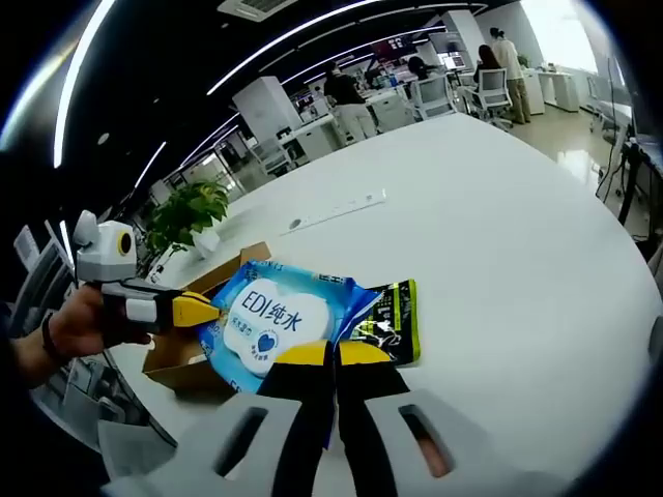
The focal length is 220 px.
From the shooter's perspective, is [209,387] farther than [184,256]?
No

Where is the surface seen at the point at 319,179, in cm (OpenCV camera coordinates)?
(-4.7, -24.0, 77.8)

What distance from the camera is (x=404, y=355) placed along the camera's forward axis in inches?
8.18

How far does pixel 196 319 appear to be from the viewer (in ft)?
0.56

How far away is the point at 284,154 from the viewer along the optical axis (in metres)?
3.12

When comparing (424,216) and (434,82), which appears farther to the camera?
(434,82)

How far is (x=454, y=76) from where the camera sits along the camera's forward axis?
2.12m

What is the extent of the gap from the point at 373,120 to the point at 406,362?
9.613 ft

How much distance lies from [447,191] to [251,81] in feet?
19.51

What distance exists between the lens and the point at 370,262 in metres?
0.35

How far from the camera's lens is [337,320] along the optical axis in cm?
13.1

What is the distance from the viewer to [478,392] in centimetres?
14.0

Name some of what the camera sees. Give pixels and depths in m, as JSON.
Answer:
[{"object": "small packet", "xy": [387, 321], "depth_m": 0.253}]

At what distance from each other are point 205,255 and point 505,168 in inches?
39.73

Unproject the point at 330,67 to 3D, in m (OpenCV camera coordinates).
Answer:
(-0.016, -2.105, 1.969)

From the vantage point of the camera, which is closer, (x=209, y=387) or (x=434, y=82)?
(x=209, y=387)

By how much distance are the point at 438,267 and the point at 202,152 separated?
665.7 centimetres

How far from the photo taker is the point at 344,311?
13.1 centimetres
